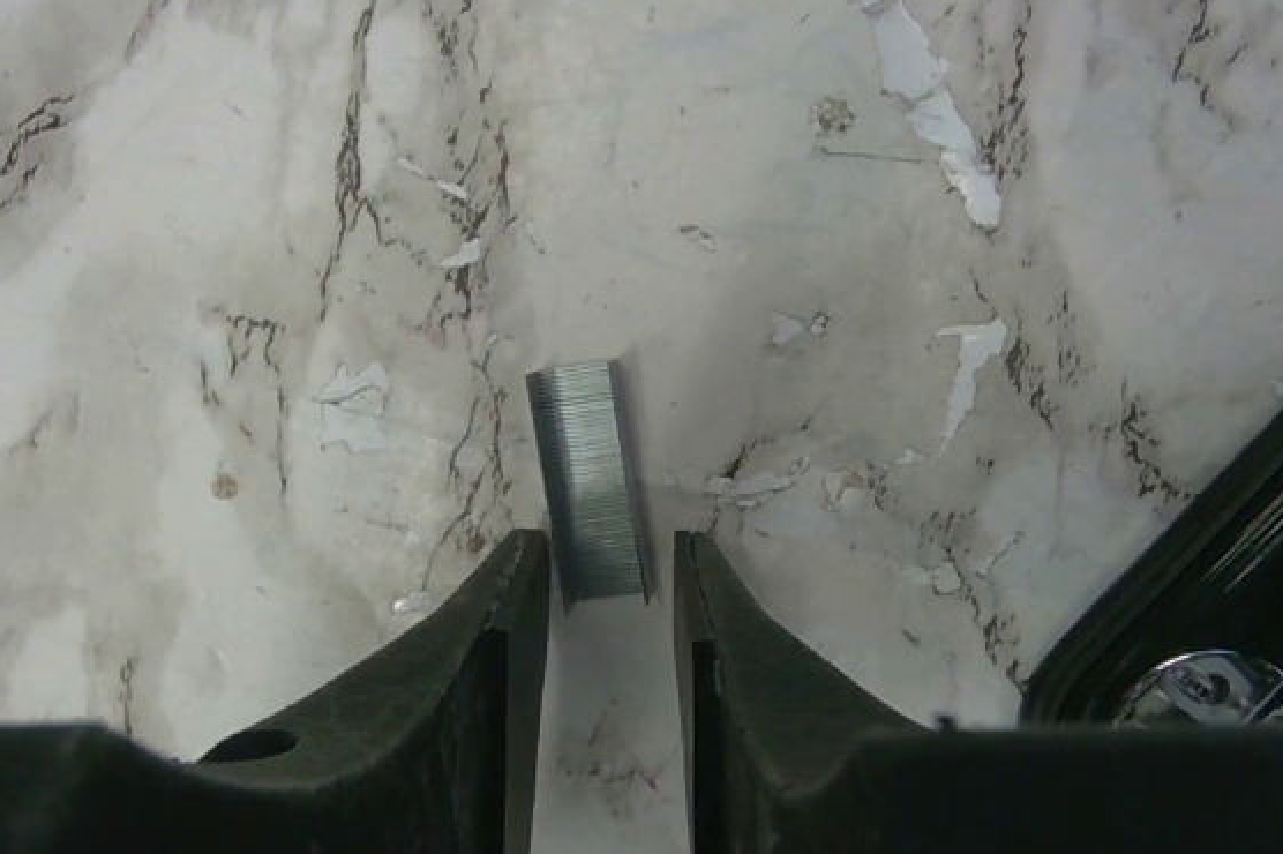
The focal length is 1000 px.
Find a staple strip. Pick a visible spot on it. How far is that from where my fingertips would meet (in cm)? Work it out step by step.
Where the fingertips would meet: at (614, 553), depth: about 14.9 cm
Staple strip: at (584, 467), depth: about 15.2 cm
Ahead = object depth - fingertip depth = 15.2 - 14.9 = 0.3 cm
Right of the fingertips: about -0.5 cm
Down from the fingertips: about -1.3 cm
Distance = sqrt(ahead^2 + right^2 + down^2) = sqrt(0.3^2 + (-0.5)^2 + (-1.3)^2) = 1.4 cm
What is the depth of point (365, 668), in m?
0.093
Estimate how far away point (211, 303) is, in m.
0.157
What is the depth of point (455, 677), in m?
0.089
